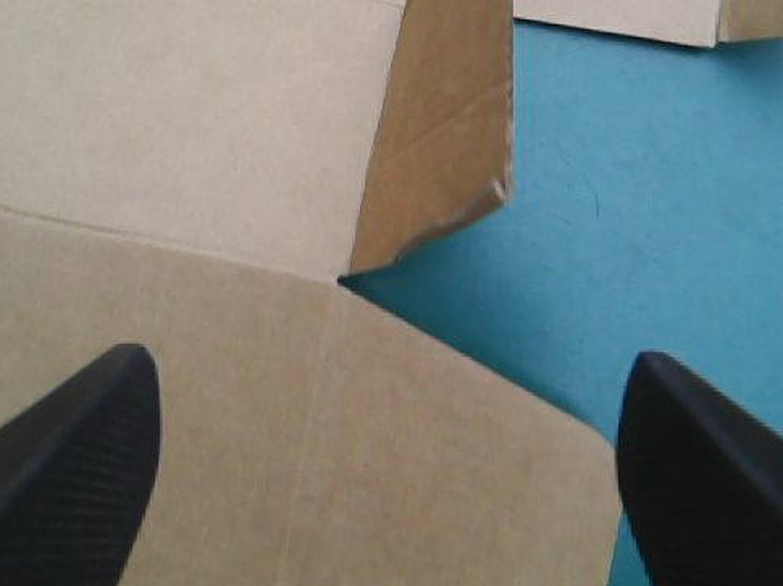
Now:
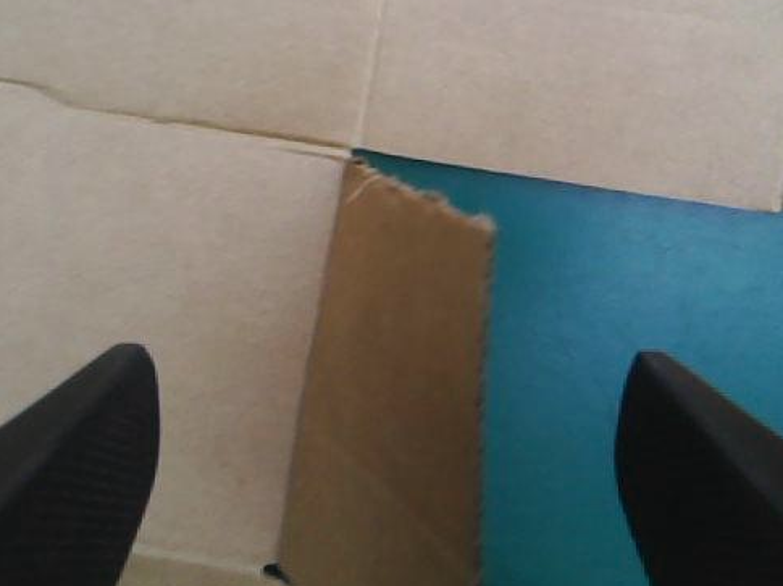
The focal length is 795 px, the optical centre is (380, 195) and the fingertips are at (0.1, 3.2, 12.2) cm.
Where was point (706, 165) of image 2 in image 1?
[659, 12]
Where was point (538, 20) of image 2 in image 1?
out of view
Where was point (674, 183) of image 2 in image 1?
[636, 24]
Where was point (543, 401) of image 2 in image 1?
[547, 197]
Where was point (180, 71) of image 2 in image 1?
out of view
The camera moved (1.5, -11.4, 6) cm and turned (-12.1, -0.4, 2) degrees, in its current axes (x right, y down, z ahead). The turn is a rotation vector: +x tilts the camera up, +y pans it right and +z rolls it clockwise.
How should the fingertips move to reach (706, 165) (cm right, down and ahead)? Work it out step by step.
Same point in image 1: (659, 12)
Lens distortion: small
With the camera's turn undone = (659, 12) rotated by (12.1, 0.4, -2) degrees = (677, -188)
Disparity in y = -188 - 165 = -353 px
Pixels from centre = -188 - 195 = -383 px
Depth = (focal length * move down - pixels from centre * move ahead) / disparity = (795 * (-11.4) - (-383) * 6) / (-353) = (-9063 - (-2298)) / (-353) = -6765 / (-353) = 19.2 cm
Right of the camera = (x - centre x) * depth / focal length = (706 - 380) * 19.2 / 795 = 7.9 cm
Down from the camera = (y - centre y) * depth / focal length = (165 - 195) * 19.2 / 795 = -0.7 cm
From the fingertips = (right, down, depth) - fingertips = (7.9, -0.7, 19.2) - (0.1, 3.2, 12.2) = (7.8, -3.9, 7.0) cm
Between the fingers? no
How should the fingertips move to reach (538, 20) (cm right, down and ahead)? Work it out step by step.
Same point in image 1: out of view, so can't triangulate
Depth ≈ 19.0 cm
Right of the camera = (x - centre x) * depth / focal length = (538 - 380) * 19.0 / 795 = 3.8 cm
Down from the camera = (y - centre y) * depth / focal length = (20 - 195) * 19.0 / 795 = -4.2 cm
From the fingertips = (right, down, depth) - fingertips = (3.8, -4.2, 19.0) - (0.1, 3.2, 12.2) = (3.7, -7.4, 6.8) cm
Between the fingers? no
